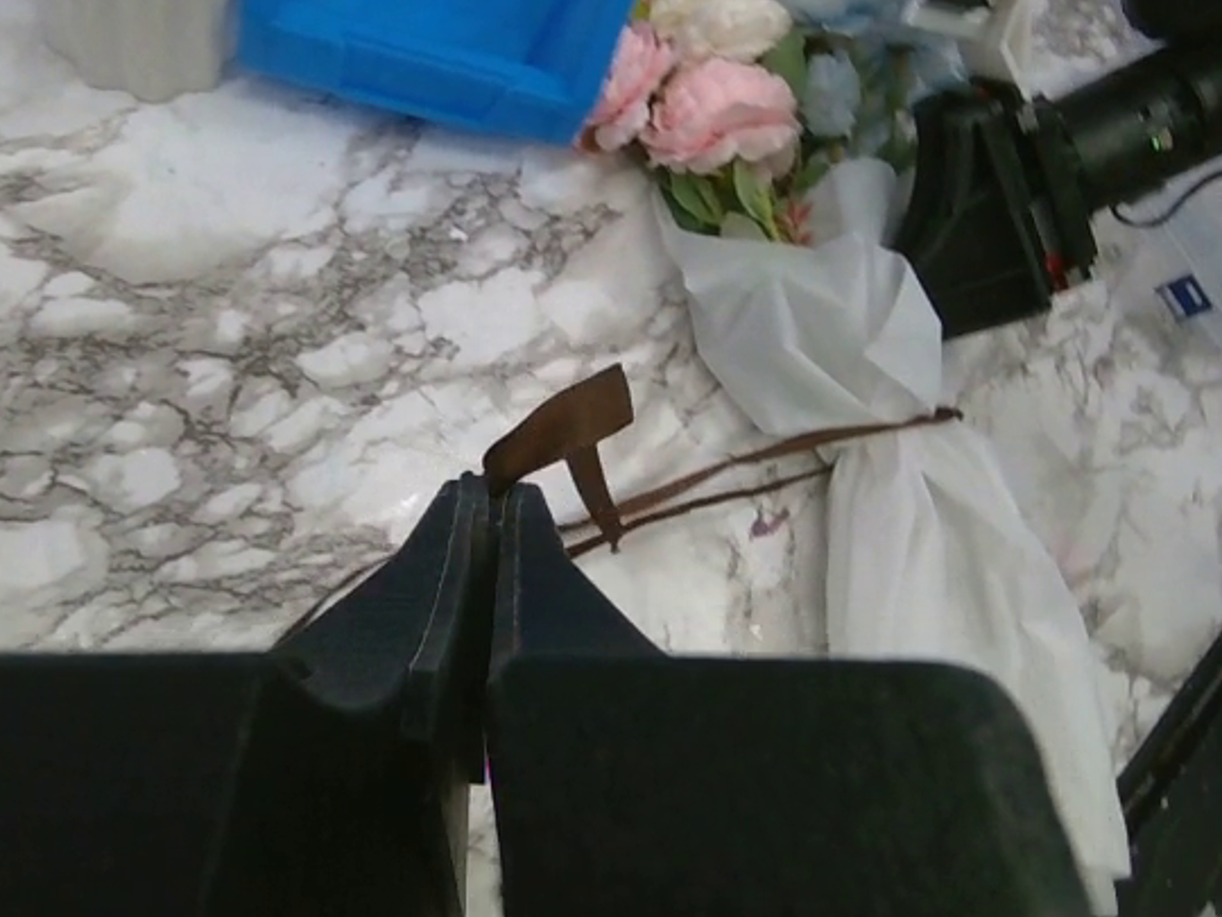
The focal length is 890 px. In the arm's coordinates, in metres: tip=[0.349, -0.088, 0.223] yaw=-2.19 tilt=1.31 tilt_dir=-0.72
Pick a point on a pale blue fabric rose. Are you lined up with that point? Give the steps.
Pale blue fabric rose: at (831, 103)
Spot straight below the gripper: (322, 660)
Gap right in the picture ≈ 0.217 m
Gap up in the picture ≈ 0.270 m
Picture right, in the arm's axes = (cos(yaw), sin(yaw)) = (cos(-2.19), sin(-2.19)) = (-0.580, -0.814)
Picture up, in the arm's axes = (-sin(yaw), cos(yaw)) = (0.814, -0.580)
Move = gap right × picture right + gap up × picture up = 0.217 × (-0.580, -0.814) + 0.270 × (0.814, -0.580) = (0.094, -0.333) m
Goal = tip + move = (0.349, -0.088) + (0.094, -0.333) = (0.443, -0.421) m
Length of the move = √(0.094² + (-0.333)²) = 0.346 m
Lined up (within 0.02 m)? 0.346 ≥ 0.02, so no
